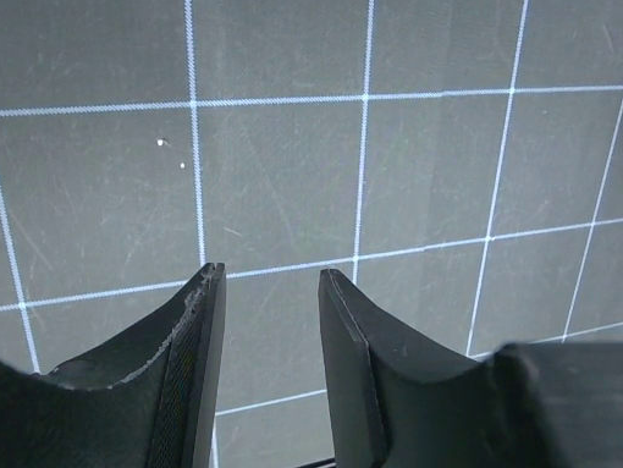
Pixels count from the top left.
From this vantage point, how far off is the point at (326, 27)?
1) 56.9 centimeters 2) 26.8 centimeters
2
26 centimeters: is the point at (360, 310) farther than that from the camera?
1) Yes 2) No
2
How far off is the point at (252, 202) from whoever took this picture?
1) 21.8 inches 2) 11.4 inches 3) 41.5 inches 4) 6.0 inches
2
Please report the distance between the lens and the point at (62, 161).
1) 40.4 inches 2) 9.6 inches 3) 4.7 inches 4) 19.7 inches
2
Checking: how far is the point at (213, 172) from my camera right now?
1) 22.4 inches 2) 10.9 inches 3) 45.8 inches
2
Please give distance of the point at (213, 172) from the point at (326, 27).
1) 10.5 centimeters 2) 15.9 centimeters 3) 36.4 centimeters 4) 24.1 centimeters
1
